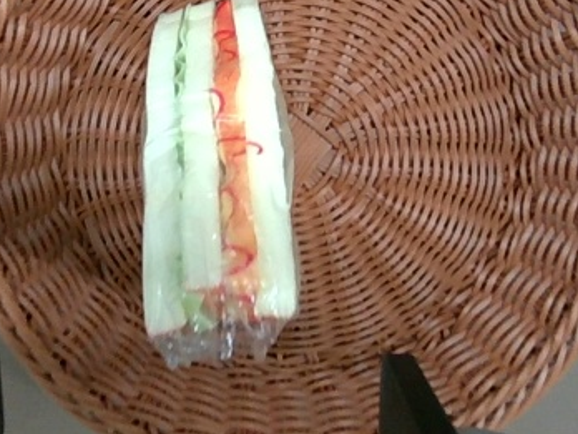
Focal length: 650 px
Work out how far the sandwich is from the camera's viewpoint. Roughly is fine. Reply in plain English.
The sandwich has a depth from the camera of 22 cm.

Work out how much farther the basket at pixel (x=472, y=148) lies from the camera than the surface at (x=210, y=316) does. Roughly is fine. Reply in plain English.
Relative to the surface at (x=210, y=316), the basket at pixel (x=472, y=148) is further back by 11 cm.

